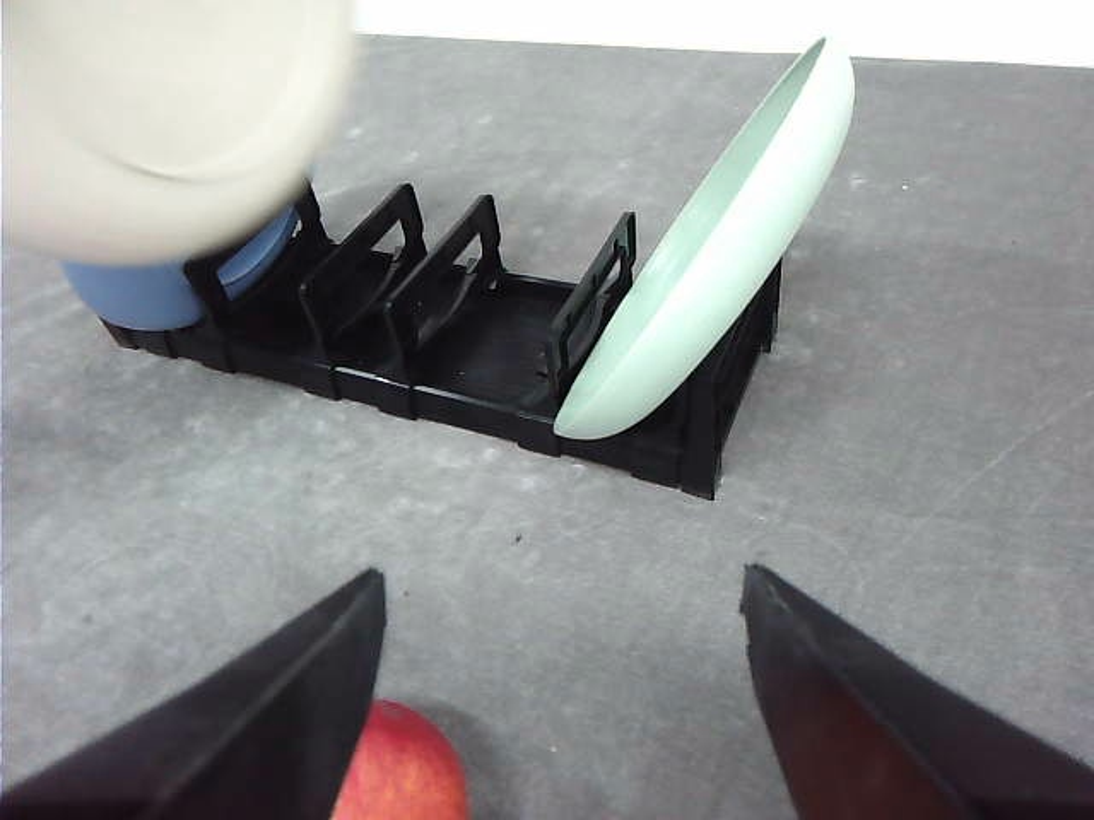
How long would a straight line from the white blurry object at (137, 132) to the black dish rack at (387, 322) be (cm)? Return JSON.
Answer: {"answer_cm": 13.9}
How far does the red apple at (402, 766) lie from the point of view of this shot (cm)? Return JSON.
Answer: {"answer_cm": 23.2}
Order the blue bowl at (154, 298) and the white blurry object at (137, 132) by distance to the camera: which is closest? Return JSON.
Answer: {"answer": "white blurry object"}
